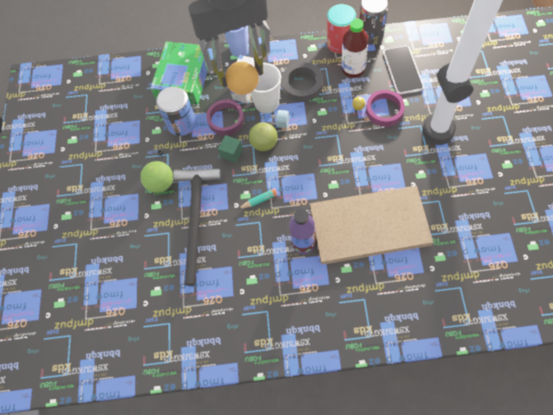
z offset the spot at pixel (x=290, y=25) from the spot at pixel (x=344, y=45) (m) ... 1.1
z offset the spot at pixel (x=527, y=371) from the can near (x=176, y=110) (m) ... 0.4
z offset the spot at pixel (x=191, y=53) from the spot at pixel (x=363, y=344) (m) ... 0.3
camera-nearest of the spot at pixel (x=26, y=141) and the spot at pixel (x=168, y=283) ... spot at pixel (x=168, y=283)
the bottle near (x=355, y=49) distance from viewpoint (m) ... 1.3
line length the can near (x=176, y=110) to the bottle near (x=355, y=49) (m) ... 0.5
